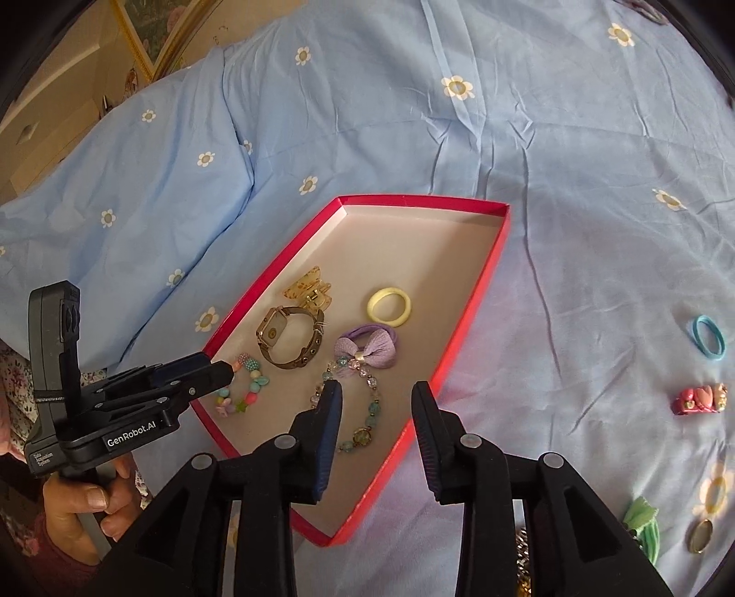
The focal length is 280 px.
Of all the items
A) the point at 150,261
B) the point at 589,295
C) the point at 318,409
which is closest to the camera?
the point at 318,409

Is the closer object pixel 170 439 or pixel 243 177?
pixel 170 439

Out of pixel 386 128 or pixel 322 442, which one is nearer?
pixel 322 442

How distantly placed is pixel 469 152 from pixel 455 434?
1.282ft

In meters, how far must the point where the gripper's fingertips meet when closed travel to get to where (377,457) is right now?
0.056

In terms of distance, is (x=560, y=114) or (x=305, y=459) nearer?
(x=305, y=459)

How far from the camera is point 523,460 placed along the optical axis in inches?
2.76

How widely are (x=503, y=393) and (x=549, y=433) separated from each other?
0.130ft

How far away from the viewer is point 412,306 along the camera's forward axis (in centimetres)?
22.0

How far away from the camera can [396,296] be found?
0.231 meters

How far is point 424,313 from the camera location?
0.694 feet

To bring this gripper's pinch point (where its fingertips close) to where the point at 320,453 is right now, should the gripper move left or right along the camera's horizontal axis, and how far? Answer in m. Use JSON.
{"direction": "left", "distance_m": 0.017}

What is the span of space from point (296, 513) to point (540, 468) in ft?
0.471

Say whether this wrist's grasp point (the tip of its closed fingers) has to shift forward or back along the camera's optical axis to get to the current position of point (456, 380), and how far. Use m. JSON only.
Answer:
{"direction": "forward", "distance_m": 0.045}

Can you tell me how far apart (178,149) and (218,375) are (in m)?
0.718

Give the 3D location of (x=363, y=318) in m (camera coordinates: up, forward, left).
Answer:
(-0.002, 0.231, 0.009)

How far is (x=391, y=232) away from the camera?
0.938ft

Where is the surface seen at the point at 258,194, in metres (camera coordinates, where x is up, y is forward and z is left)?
(0.293, 0.597, 0.278)

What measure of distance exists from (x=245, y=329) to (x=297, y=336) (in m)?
0.071

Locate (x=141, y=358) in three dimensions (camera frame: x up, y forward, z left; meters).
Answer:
(-0.079, 0.382, 0.422)

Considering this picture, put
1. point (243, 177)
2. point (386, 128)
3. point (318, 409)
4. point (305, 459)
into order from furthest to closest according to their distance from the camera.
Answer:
point (243, 177), point (386, 128), point (318, 409), point (305, 459)

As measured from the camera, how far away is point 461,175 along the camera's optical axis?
1.103 ft

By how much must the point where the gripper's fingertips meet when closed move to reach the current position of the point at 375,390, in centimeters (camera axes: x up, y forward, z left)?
(-1.3, 5.5, 0.0)

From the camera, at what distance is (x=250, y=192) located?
0.616 meters

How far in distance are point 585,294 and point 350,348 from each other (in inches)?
7.43

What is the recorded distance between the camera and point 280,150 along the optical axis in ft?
1.767

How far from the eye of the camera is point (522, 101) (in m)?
0.272
